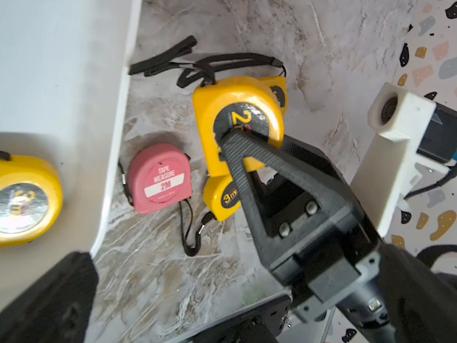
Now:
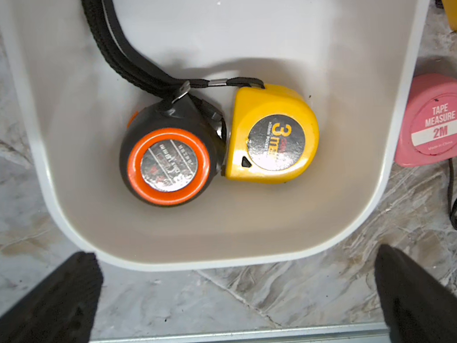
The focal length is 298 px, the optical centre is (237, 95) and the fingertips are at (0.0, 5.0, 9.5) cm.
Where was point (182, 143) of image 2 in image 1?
out of view
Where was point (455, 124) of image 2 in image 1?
[175, 179]
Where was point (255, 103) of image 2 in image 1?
out of view
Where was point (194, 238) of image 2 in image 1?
out of view
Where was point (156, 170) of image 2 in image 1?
out of view
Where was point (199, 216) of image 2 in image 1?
out of view
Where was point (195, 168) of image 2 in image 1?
out of view
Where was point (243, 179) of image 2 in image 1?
out of view
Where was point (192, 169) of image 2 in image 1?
out of view
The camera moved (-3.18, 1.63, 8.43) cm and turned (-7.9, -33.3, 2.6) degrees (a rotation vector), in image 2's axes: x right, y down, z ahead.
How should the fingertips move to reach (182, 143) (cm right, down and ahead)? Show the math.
Same point in image 1: out of view, so can't triangulate
Estimated depth ≈ 16.3 cm
Right of the camera ≈ -3.0 cm
Down from the camera ≈ 2.4 cm
From the fingertips = (right, down, depth) - fingertips = (-3.0, 2.4, 16.3) - (0.0, 5.0, 9.5) = (-3.0, -2.6, 6.8) cm
Between the fingers? no
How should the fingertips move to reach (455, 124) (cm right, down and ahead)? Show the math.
Same point in image 1: (175, 179)
Lens distortion: small
Corrected for the turn = (175, 179) rotated by (7.9, 33.3, -2.6) degrees = (357, 137)
Parallax in x = 357 - 455 = -98 px
Pixels from centre = 357 - 237 = 120 px
Depth = (focal length * move right - pixels from centre * move ahead) / parallax = (298 * (-3.18) - 120 * 8.43) / (-98) = (-947.64 - 1011.6) / (-98) = -1959.24 / (-98) = 20.0 cm
Right of the camera ≈ 14.7 cm
Down from the camera ≈ 1.8 cm
From the fingertips = (right, down, depth) - fingertips = (14.7, 1.8, 20.0) - (0.0, 5.0, 9.5) = (14.7, -3.2, 10.5) cm
Between the fingers? no
